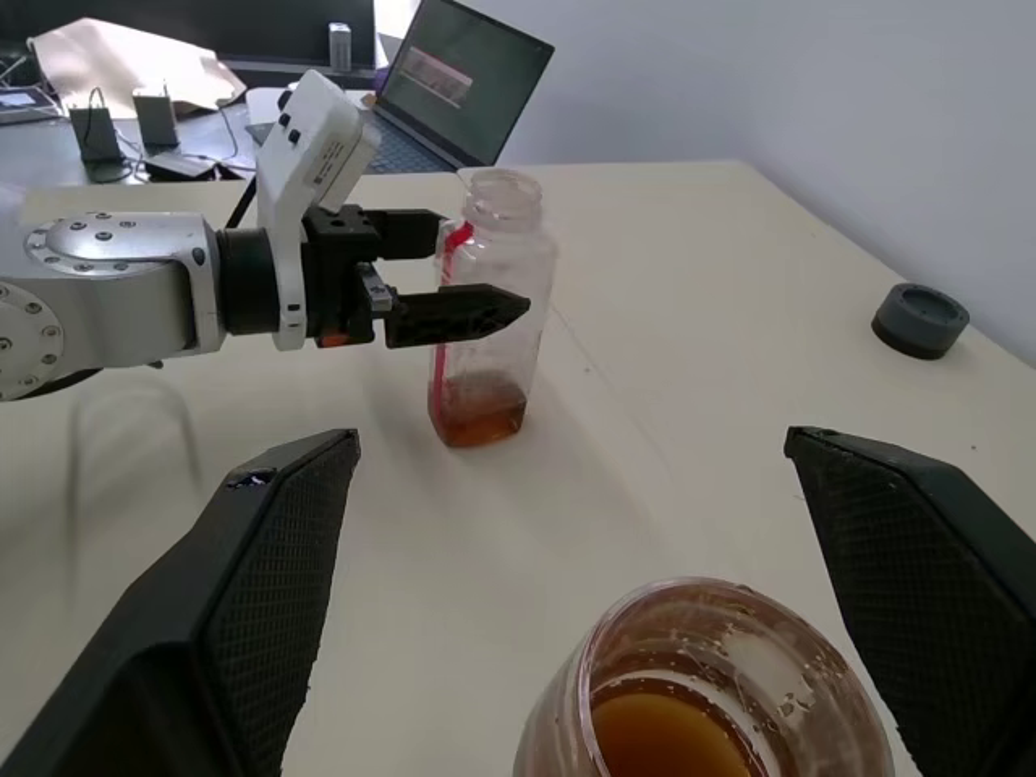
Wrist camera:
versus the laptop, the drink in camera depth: closer
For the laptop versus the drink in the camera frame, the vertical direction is up.
